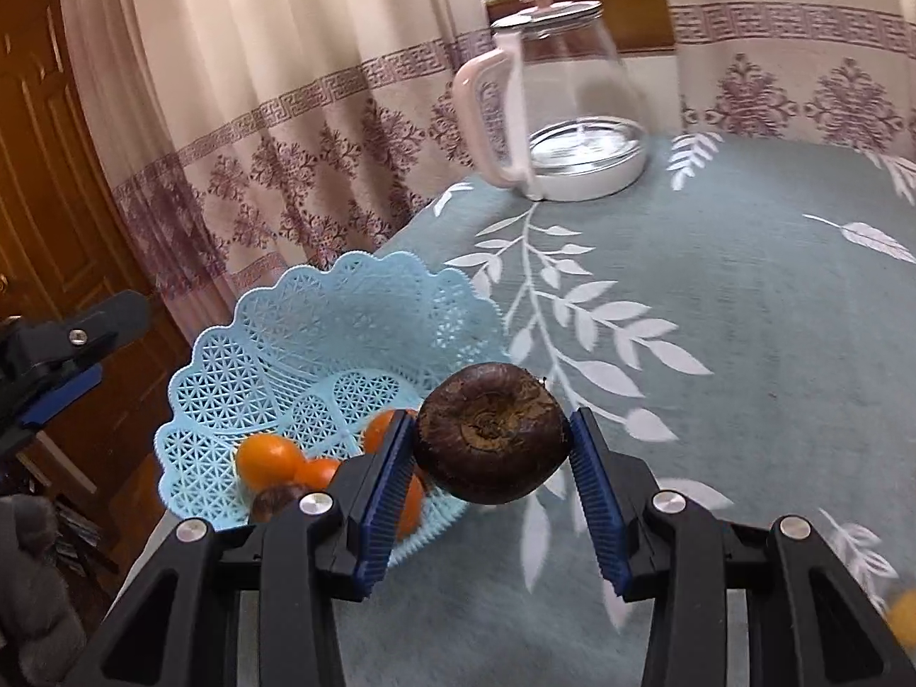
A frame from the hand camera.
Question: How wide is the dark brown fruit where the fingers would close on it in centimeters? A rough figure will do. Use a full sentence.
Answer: A grasp on the dark brown fruit requires a jaw opening of about 4 cm.

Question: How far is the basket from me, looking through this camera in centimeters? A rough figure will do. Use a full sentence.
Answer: In this image, the depth of the basket is roughly 29 cm.

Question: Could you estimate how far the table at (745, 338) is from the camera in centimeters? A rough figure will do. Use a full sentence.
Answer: The distance from the camera to the table comes out to 23 cm.

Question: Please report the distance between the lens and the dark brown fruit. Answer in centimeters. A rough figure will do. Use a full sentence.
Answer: The dark brown fruit appears at a camera distance of 11 cm.

